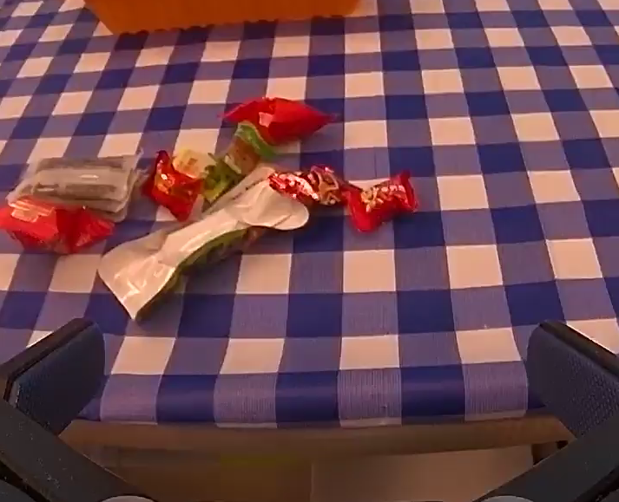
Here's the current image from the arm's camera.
(1) Quick check: how far is point x=63, y=483 from point x=583, y=178 (centimeters)? Answer in a sentence.
Solution: In the real scene, point x=63, y=483 and point x=583, y=178 are separated by 36.8 centimetres, point to point.
(2) Distance to point x=119, y=255 exceeds distance to point x=63, y=483 by how much (centimeters)? Answer in a sentence.
Solution: Taking point x=63, y=483 as the reference, point x=119, y=255 is farther away by 28.3 centimetres.
(3) Give me the range from the camera to point x=447, y=232. Give it in centimeters. Answer in a sentence.
Solution: The depth of point x=447, y=232 is 35.6 centimetres.
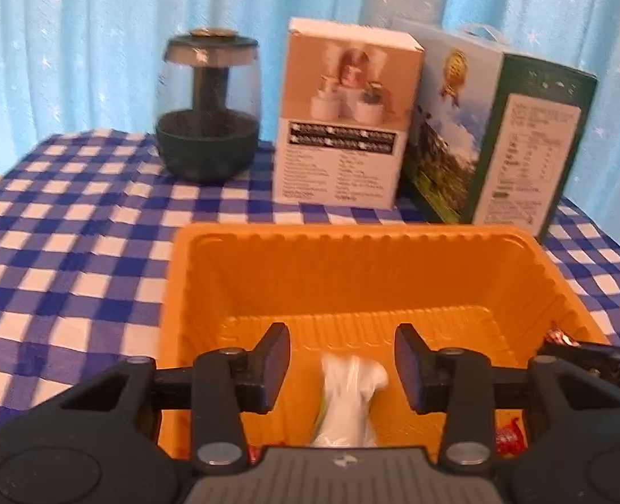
(4) Quick check: how far is point x=429, y=195 from point x=96, y=251 (centimeters)? Answer in a sentence.
Solution: In the real scene, point x=429, y=195 and point x=96, y=251 are separated by 34.4 centimetres, point to point.
(5) Distance to point x=524, y=12 exceeds distance to point x=110, y=301 by how much (centimeters)? Answer in a sentence.
Solution: Taking point x=110, y=301 as the reference, point x=524, y=12 is farther away by 22.0 centimetres.
(6) Give me the range from the camera to point x=289, y=55. Give it in centimeters. Answer in a sentence.
Solution: The depth of point x=289, y=55 is 37.3 centimetres.
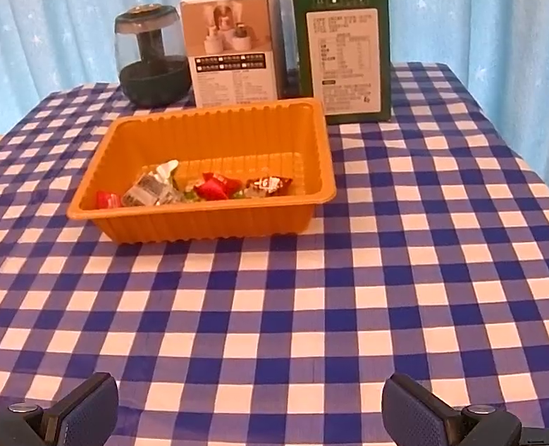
(7) Quick check: how far is point x=491, y=153 from point x=28, y=235 (centimeters)? Answer in a sentence.
Solution: In the real scene, point x=491, y=153 and point x=28, y=235 are separated by 59.7 centimetres, point to point.
(8) Distance to point x=144, y=182 exceeds distance to point x=91, y=328 by how much (centimeters)? Answer in a sentence.
Solution: Taking point x=91, y=328 as the reference, point x=144, y=182 is farther away by 12.4 centimetres.
(9) Give me the range from the camera to point x=478, y=390. Give it in centimeters. Answer in a sentence.
Solution: The depth of point x=478, y=390 is 37.3 centimetres.
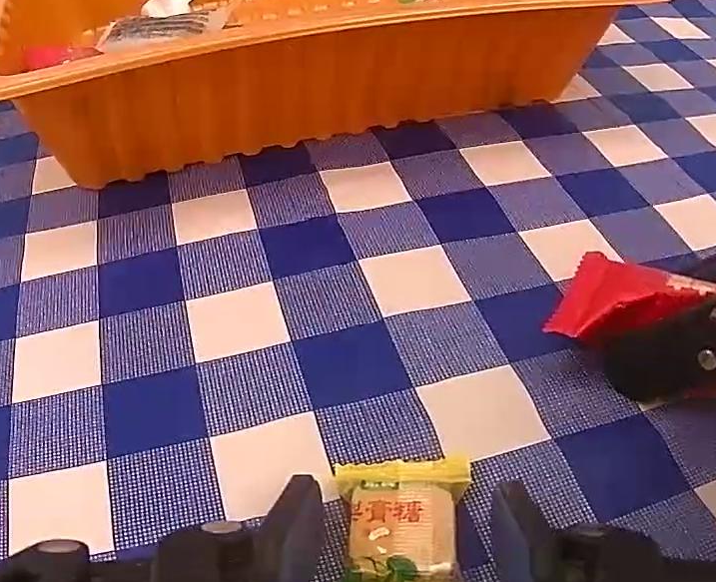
(10) Quick check: how far is point x=517, y=306 from point x=162, y=274 (centimeters)? Answer in a sentence.
Solution: In the real scene, point x=517, y=306 and point x=162, y=274 are separated by 11.4 centimetres, point to point.
(11) Distance to point x=144, y=108 exceeds distance to point x=337, y=338 by how much (centimeters)? Answer in a sentence.
Solution: Taking point x=337, y=338 as the reference, point x=144, y=108 is farther away by 3.5 centimetres.
(12) Give me the range from the camera to point x=129, y=455. Give it in centimeters. Answer in a sentence.
Solution: The depth of point x=129, y=455 is 18.5 centimetres.
